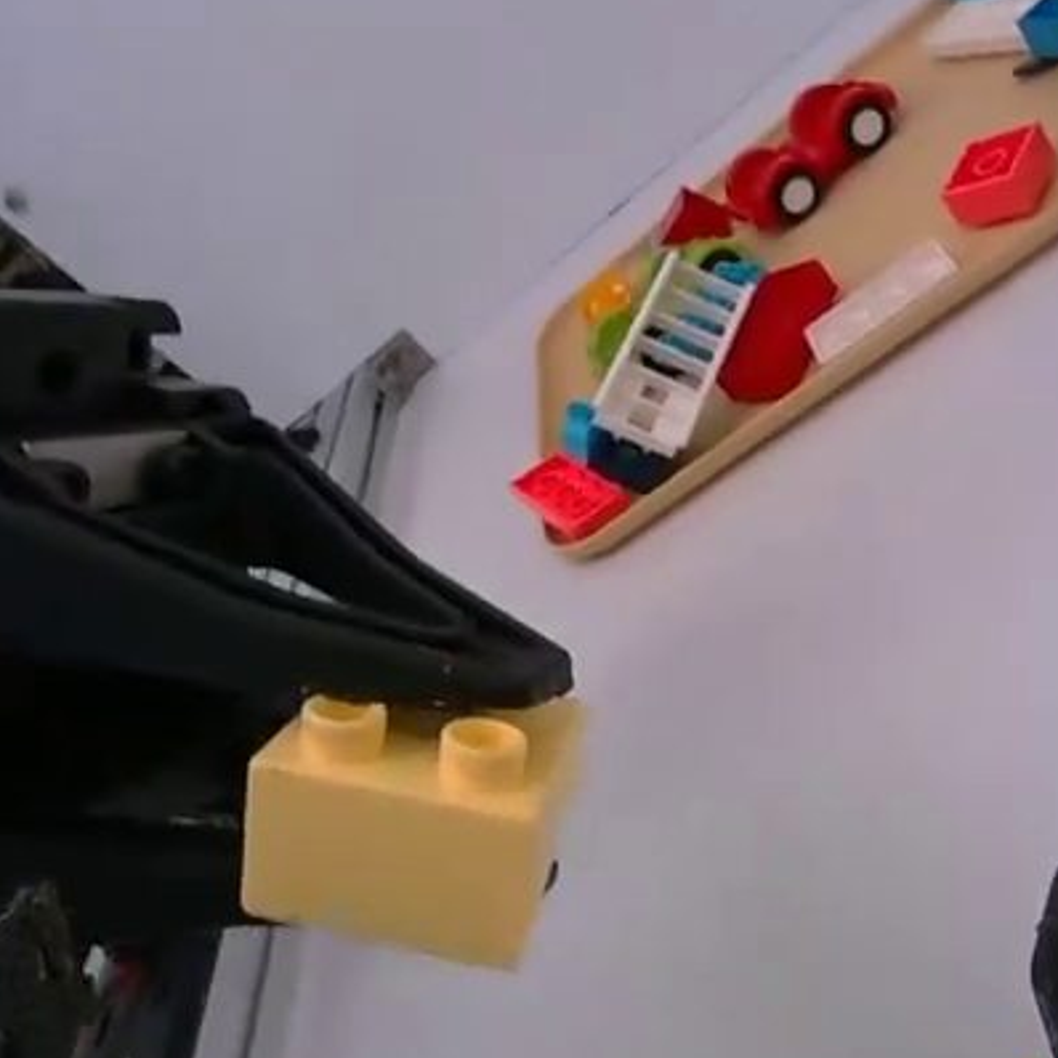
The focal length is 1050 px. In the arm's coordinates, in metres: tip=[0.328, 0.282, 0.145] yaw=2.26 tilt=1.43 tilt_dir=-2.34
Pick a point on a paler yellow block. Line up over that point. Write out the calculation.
Paler yellow block: pixel (400, 828)
Going straight down, the gripper lands: below the image
Offset right in the image ~ -0.016 m
Offset up in the image ~ 0.016 m
Image right, in the arm's axes = (cos(yaw), sin(yaw)) = (cos(2.26), sin(2.26)) = (-0.636, 0.772)
Image up, in the arm's axes = (-sin(yaw), cos(yaw)) = (-0.772, -0.636)
Move = offset right * image right + offset up * image up = -0.016 * (-0.636, 0.772) + 0.016 * (-0.772, -0.636) = (-0.002, -0.023) m
Goal = tip + move = (0.328, 0.282) + (-0.002, -0.023) = (0.326, 0.259) m
Length of the move = sqrt((-0.002)**2 + (-0.023)**2) = 0.023 m
Already lined up (within 0.02 m)? 0.023 >= 0.02, so no
